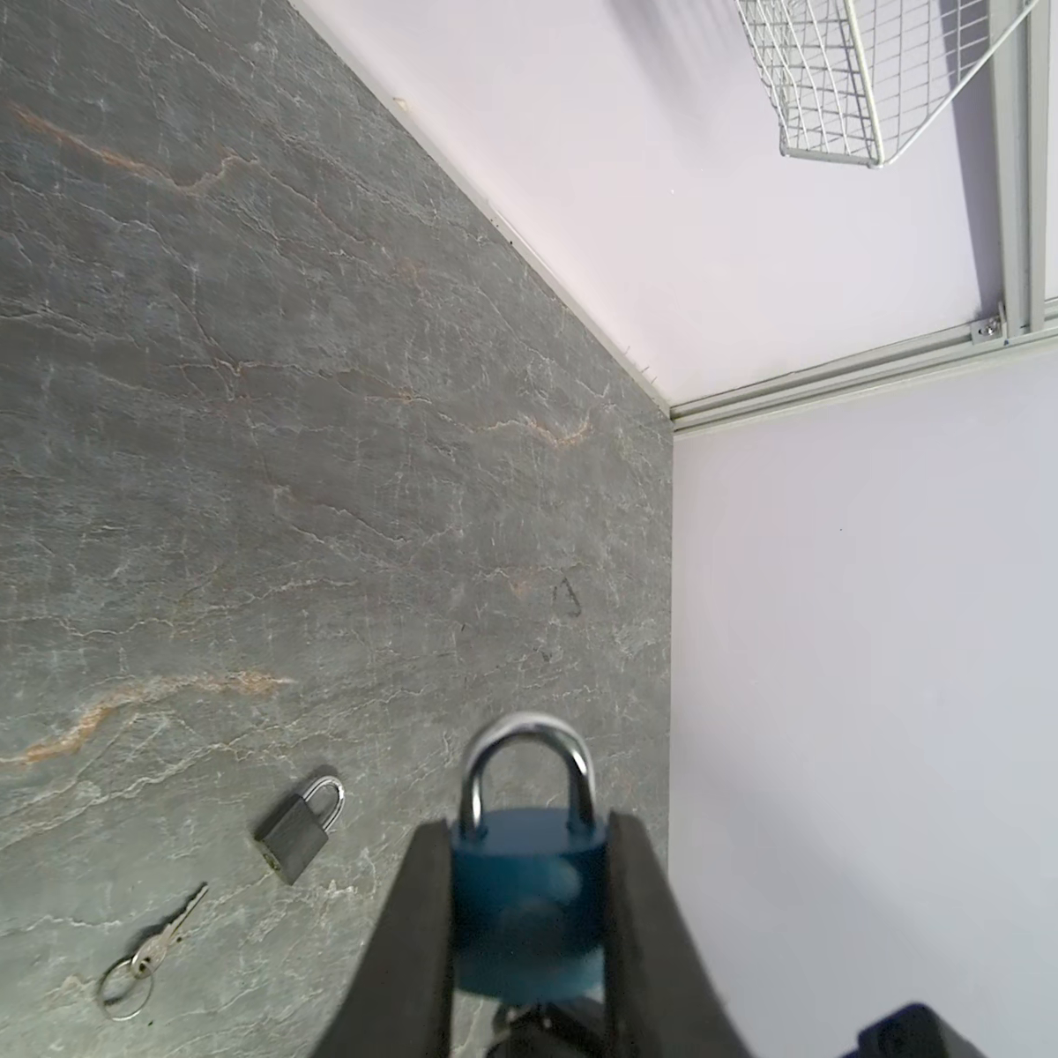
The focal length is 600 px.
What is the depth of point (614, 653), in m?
0.626
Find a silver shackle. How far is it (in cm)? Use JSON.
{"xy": [525, 725], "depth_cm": 9.0}
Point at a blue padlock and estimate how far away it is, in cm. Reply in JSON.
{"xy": [525, 853], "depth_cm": 8.1}
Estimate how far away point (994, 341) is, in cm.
64.7
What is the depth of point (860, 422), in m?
0.726
